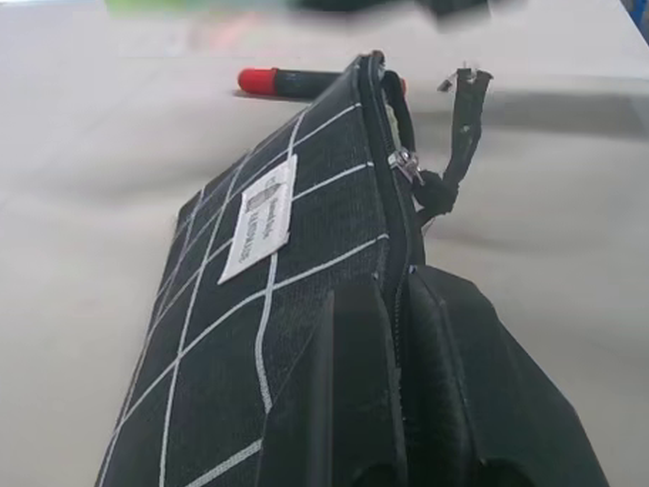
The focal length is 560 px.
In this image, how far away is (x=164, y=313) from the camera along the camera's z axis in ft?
0.623

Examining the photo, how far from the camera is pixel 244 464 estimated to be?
4.41 inches

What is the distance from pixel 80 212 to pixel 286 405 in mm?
285

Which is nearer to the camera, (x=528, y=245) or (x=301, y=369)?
(x=301, y=369)

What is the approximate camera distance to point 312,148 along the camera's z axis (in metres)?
0.193

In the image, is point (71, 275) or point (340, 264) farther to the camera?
point (71, 275)

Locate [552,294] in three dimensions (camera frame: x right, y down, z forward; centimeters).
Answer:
(8.9, 2.0, 21.4)

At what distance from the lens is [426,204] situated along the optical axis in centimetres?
17.1

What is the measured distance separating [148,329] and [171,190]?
0.370 feet

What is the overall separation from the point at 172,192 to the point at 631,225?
23.4cm

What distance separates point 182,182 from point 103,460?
17.8 cm

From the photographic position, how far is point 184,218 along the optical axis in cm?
26.4

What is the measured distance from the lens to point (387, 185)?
149 millimetres

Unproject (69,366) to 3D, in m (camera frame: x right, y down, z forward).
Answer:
(-0.100, 0.048, 0.222)

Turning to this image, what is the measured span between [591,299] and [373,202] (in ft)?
0.382

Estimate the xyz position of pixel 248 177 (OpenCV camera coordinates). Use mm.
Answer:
(-28, -25, 214)

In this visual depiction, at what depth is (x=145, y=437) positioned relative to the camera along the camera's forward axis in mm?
141

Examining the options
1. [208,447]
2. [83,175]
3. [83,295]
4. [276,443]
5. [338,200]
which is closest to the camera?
[276,443]

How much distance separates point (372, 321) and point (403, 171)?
95mm

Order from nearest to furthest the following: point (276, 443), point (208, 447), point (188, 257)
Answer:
point (276, 443) → point (208, 447) → point (188, 257)

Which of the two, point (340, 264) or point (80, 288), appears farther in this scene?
point (80, 288)

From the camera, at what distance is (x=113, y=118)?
41.9 centimetres

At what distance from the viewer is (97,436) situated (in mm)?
193
